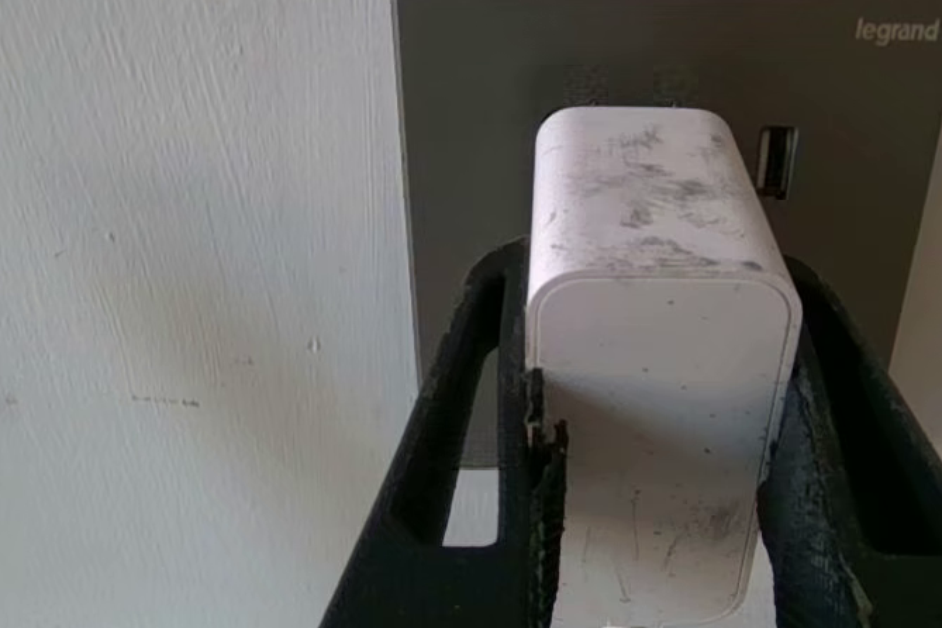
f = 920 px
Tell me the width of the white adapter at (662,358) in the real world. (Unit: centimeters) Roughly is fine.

Maybe 3 cm.

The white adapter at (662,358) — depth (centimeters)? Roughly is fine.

Around 10 cm.

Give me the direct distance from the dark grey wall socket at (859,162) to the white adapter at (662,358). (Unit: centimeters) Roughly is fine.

Close to 7 cm.

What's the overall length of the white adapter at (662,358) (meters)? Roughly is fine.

It comes to about 0.07 m.

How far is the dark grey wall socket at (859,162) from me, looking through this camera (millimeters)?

Looks like 155 mm.

